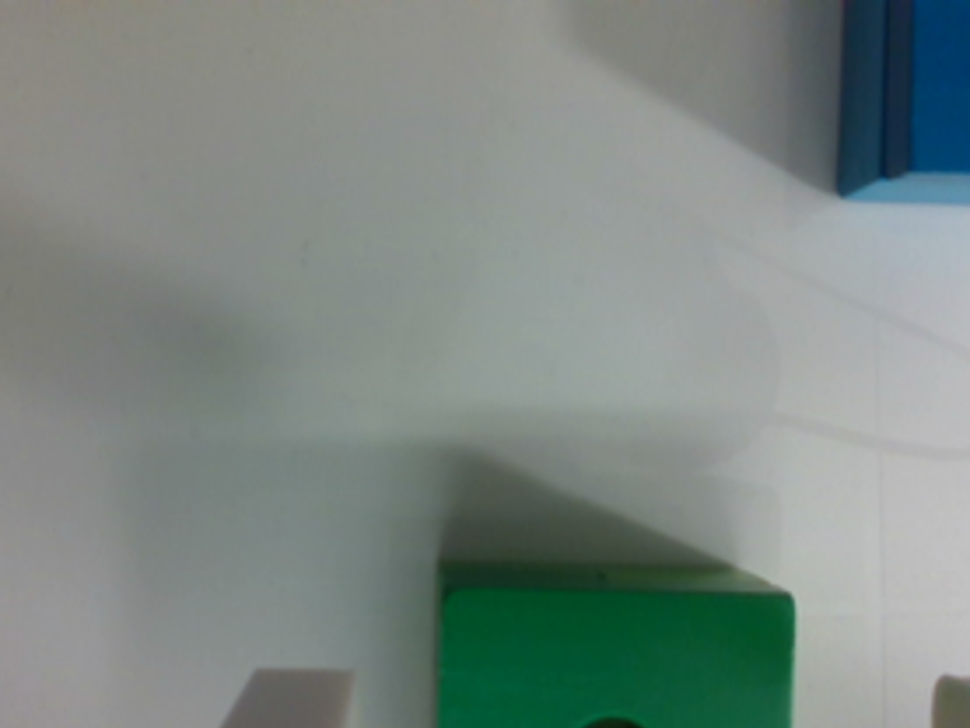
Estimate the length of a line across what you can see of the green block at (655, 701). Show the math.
Real span ≈ 5.8 cm
Edges: (439, 701), (789, 701)
Apparent span = 789 - 439 = 350 px
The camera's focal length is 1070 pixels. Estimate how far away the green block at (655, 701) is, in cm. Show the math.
Distance from the camera = focal length · real span / apparent span = 1070 · 5.8 / 350 = 17.7 cm
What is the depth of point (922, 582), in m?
0.21
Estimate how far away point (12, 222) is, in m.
0.21
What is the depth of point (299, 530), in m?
0.21
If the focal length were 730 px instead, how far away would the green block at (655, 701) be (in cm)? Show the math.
Distance from the camera = focal length · real span / apparent span = 730 · 5.8 / 350 = 12.1 cm
